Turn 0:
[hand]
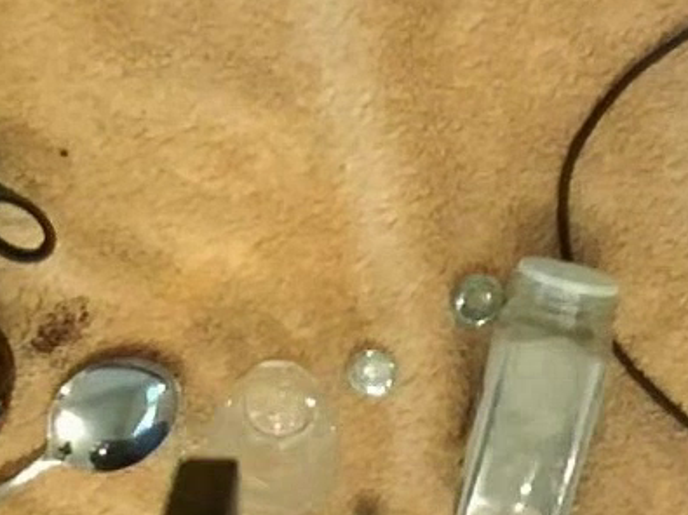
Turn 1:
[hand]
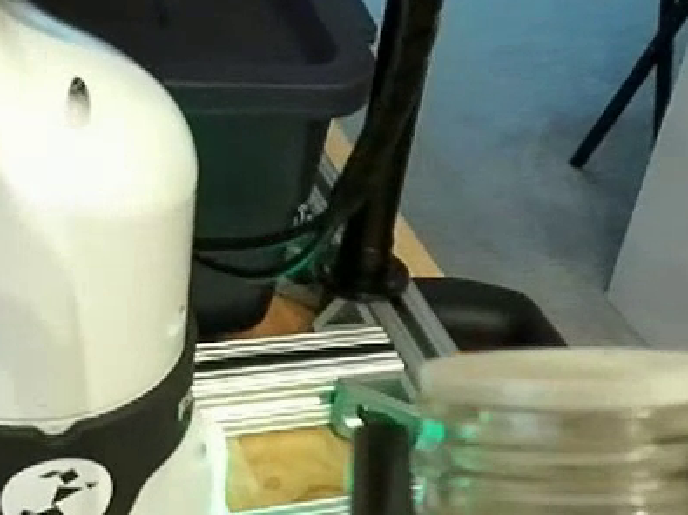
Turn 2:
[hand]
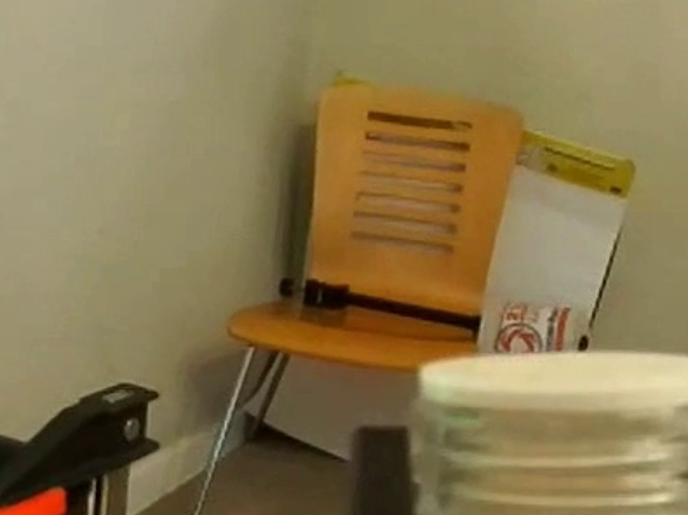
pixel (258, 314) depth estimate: 239.8cm.
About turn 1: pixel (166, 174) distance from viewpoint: 40.0cm.
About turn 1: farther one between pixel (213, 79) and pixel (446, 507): Pixel (213, 79).
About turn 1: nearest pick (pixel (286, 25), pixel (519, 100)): Pixel (286, 25).
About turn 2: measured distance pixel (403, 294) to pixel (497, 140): 34.0cm.
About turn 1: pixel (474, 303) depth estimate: 76.3cm.
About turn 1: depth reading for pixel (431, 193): 248.1cm.
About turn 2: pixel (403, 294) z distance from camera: 243.2cm.
